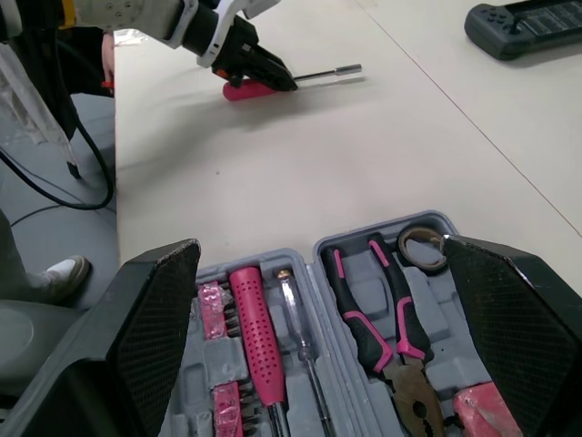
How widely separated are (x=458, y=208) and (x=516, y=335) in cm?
28.1

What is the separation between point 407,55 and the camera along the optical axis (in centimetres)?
48.6

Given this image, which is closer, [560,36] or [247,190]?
[247,190]

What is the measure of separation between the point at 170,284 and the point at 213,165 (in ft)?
1.040

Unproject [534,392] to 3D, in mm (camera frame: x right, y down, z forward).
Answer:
(45, 32, 66)

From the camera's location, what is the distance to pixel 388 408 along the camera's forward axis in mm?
222

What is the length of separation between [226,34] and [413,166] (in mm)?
238

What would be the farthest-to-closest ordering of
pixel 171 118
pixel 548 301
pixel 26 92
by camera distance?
pixel 26 92
pixel 171 118
pixel 548 301

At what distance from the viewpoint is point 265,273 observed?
11.22 inches

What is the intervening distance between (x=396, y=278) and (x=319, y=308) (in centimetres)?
6.4

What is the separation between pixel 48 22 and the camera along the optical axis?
0.292 metres

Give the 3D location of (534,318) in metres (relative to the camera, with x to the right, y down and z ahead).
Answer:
(0.045, 0.018, 0.065)

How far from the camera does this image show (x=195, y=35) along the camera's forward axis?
0.367 meters

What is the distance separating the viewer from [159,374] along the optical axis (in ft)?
0.232

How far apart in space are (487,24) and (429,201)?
0.965ft

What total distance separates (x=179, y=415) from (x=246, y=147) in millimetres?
266

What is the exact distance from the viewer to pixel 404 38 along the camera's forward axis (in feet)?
1.680

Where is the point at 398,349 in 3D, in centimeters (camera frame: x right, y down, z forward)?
(7.2, 8.8, 24.0)

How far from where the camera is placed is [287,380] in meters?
0.238

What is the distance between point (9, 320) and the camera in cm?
35.4

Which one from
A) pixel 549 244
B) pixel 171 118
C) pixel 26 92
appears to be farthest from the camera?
pixel 26 92

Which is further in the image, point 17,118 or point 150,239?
point 17,118

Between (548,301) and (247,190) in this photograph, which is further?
(247,190)
